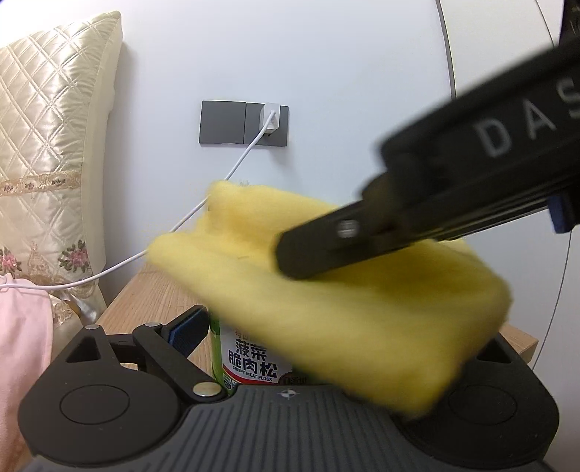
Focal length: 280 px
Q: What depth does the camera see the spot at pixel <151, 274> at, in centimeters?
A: 34
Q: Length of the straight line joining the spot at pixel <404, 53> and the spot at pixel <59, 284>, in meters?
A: 0.88
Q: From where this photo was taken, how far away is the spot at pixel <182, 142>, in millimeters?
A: 468
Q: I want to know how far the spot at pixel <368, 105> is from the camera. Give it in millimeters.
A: 547
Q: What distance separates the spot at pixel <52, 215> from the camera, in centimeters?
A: 31
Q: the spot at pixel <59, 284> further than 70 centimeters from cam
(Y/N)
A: N
